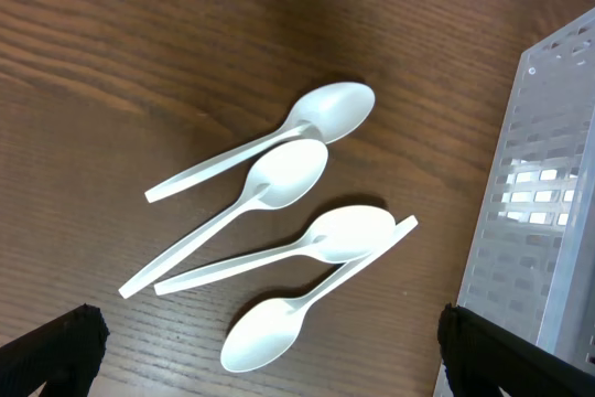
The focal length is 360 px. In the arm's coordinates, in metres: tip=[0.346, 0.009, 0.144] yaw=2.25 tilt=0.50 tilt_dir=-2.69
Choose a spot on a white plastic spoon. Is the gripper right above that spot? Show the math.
White plastic spoon: pixel (285, 171)
Going straight down, the gripper lands at: (237, 254)
Offset right in the picture ≈ 0.032 m
Offset up in the picture ≈ 0.057 m
Picture right, in the arm's axes = (cos(yaw), sin(yaw)) = (cos(2.25), sin(2.25)) = (-0.628, 0.778)
Picture up, in the arm's axes = (-sin(yaw), cos(yaw)) = (-0.778, -0.628)
Move = offset right × picture right + offset up × picture up = 0.032 × (-0.628, 0.778) + 0.057 × (-0.778, -0.628) = (-0.064, -0.011) m
Goal = tip + move = (0.346, 0.009) + (-0.064, -0.011) = (0.282, -0.002) m
Distance to move = √((-0.064)² + (-0.011)²) = 0.065 m
Lined up (within 0.02 m)? 0.065 ≥ 0.02, so no
